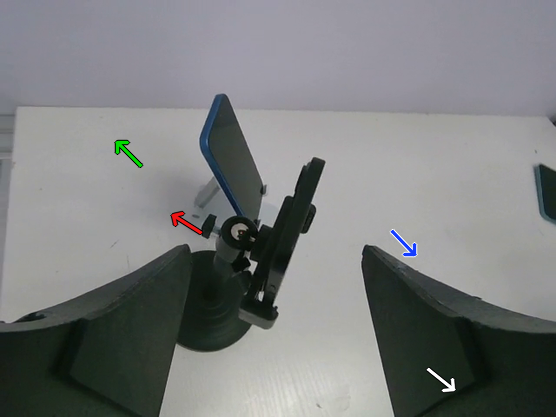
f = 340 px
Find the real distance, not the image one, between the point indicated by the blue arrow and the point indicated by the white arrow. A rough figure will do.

~457 millimeters

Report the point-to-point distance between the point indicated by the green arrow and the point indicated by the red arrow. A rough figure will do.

The distance is about 131 millimeters.

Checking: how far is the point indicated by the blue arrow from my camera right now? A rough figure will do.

499 millimeters or so.

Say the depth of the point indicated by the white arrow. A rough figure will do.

The depth is 72 millimeters.

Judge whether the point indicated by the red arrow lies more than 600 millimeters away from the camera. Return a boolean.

false

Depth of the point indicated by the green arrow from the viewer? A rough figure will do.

448 millimeters.

